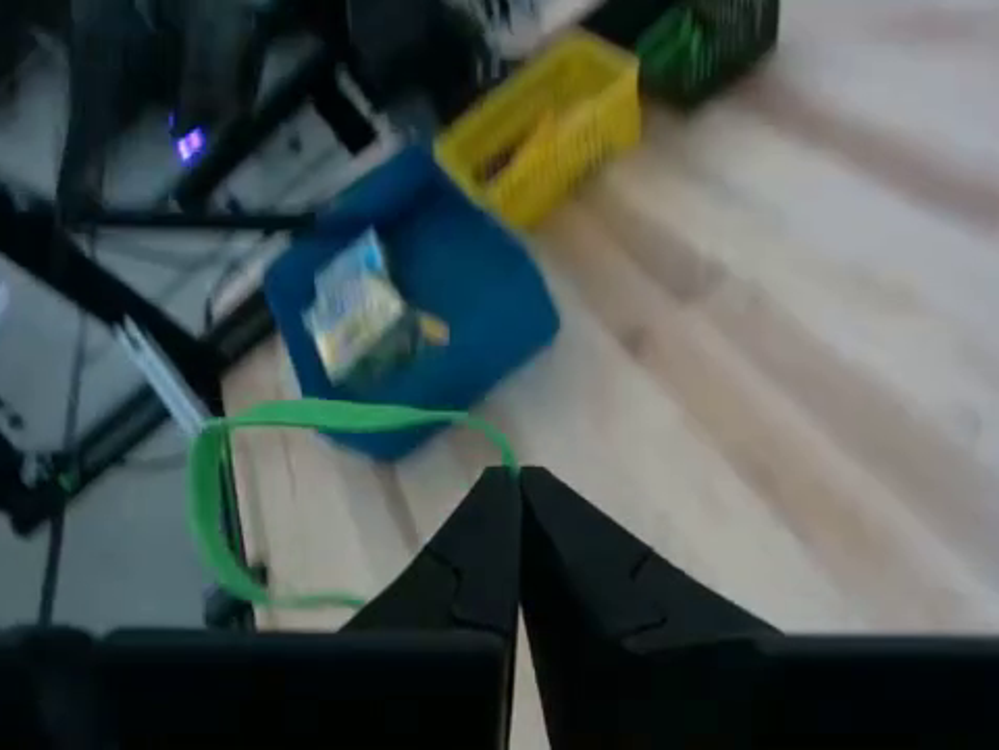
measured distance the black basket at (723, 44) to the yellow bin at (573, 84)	141 millimeters
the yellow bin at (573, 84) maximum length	181 millimeters
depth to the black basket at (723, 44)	485 millimeters
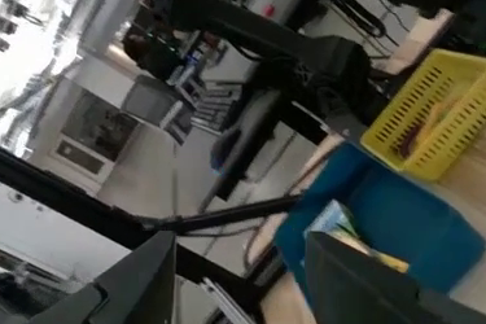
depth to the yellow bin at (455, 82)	554 millimeters
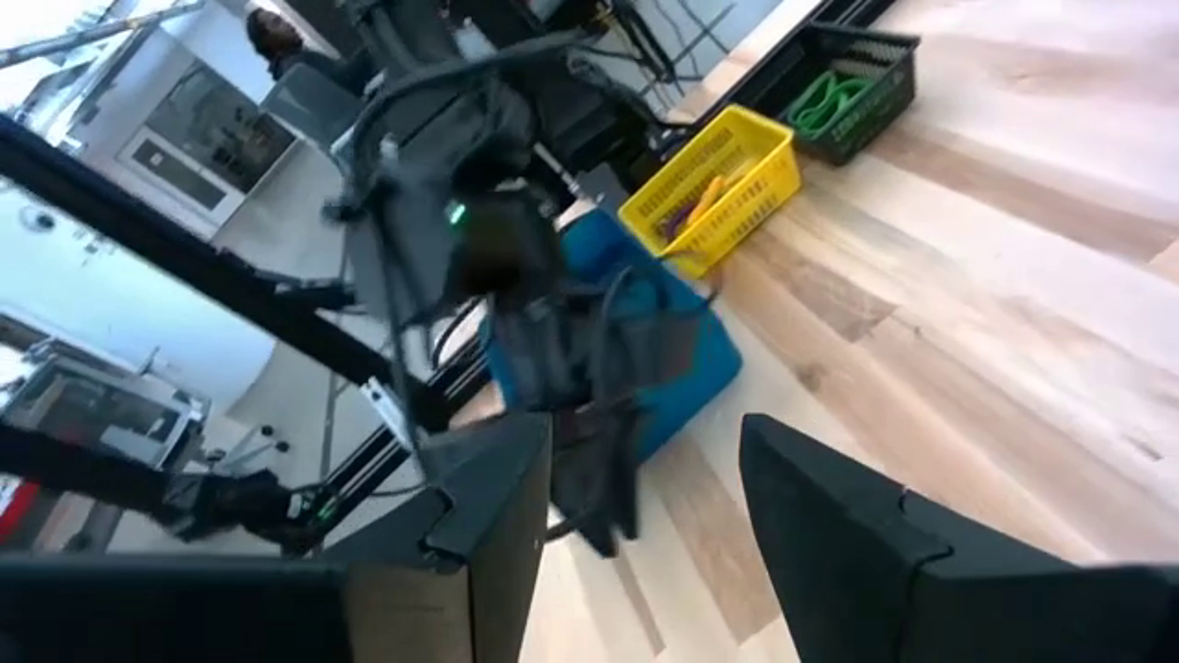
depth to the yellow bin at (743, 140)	595 millimeters
